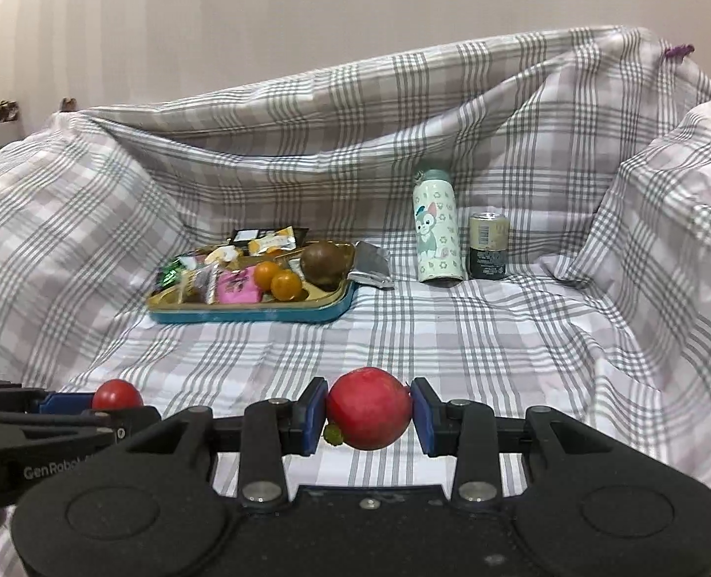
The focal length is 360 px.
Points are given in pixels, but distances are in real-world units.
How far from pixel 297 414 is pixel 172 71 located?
2.248 feet

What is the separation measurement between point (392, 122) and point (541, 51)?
0.870ft

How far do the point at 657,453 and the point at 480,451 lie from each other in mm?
289

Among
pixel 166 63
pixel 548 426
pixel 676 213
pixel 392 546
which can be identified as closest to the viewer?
pixel 392 546

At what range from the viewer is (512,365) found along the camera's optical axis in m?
0.349

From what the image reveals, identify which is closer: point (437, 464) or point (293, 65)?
point (437, 464)

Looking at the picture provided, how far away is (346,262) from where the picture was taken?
50.4 centimetres

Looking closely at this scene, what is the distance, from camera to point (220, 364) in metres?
0.394

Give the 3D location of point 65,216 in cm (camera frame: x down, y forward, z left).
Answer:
(-11.4, 43.4, 45.0)

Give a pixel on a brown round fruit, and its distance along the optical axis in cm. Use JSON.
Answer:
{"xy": [323, 264], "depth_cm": 48.1}

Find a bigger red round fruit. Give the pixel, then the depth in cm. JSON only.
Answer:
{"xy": [368, 407], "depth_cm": 11.9}

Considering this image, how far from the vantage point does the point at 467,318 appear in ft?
1.421

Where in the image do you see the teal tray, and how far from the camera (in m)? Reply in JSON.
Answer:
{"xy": [249, 314], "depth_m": 0.451}

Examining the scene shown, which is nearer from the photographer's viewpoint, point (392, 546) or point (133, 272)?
point (392, 546)

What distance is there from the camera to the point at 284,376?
371mm

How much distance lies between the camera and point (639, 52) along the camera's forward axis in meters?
0.366

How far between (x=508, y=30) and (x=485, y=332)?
1.509 ft

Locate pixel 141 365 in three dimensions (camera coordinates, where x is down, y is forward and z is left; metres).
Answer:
(0.092, 0.390, 0.262)

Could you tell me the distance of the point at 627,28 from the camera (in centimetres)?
36.4

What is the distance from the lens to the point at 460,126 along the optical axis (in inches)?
19.00
